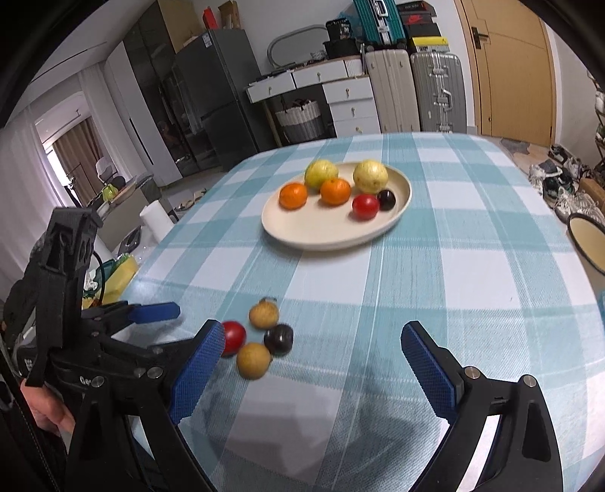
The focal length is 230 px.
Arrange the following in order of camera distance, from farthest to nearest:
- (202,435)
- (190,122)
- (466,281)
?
1. (190,122)
2. (466,281)
3. (202,435)

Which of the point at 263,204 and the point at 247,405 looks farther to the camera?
the point at 263,204

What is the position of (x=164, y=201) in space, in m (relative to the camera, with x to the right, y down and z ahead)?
(-1.175, -0.472, 1.513)

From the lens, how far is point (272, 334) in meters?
0.181

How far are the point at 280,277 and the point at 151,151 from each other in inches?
133.60

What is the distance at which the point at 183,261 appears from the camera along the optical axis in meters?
0.335

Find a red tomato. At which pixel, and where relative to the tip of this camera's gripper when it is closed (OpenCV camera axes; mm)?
(233, 337), offset (-68, 27, 51)

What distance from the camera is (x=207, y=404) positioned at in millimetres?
162

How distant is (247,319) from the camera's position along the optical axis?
0.723ft

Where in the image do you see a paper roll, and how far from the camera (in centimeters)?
[155,223], 56.5 centimeters

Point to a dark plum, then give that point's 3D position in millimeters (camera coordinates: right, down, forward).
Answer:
(279, 339), at (-27, 62, 177)

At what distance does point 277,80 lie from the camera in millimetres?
1434

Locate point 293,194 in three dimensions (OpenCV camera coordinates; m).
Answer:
(-0.029, -0.096, 0.319)

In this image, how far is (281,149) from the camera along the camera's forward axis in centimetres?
61.3

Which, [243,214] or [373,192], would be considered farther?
[243,214]

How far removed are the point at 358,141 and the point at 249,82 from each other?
193.2cm

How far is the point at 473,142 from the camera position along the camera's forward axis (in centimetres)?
38.5

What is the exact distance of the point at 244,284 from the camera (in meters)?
0.258

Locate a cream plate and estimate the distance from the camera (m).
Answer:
(303, 231), 0.291 m

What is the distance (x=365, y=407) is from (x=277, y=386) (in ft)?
0.233

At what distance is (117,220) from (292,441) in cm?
127.4
